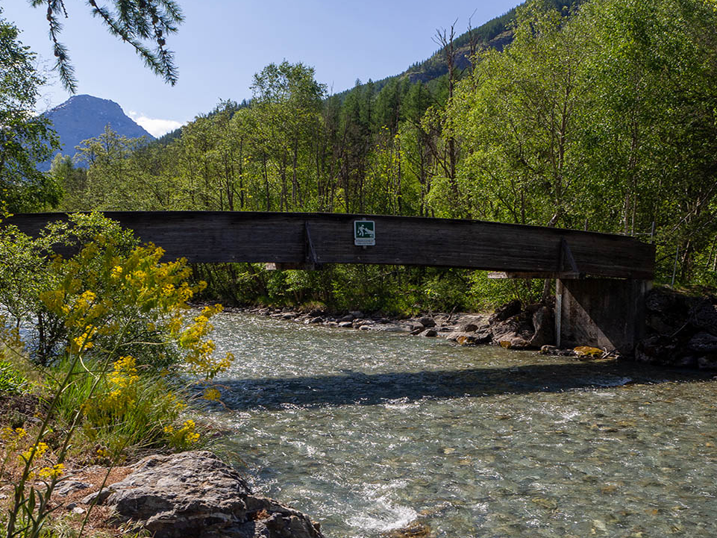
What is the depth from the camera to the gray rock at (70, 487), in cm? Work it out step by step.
Edges: (54, 493), (86, 483)
Actual size parallel to the image plane ≈ 21.4 cm
Size in pixels = √((86 - 54)² + (493 - 483)²) = 34 px
Focal length ≈ 550 px
Distance = focal length · actual size / size in pixels = 550 · 21.4 / 34 = 346.2 cm
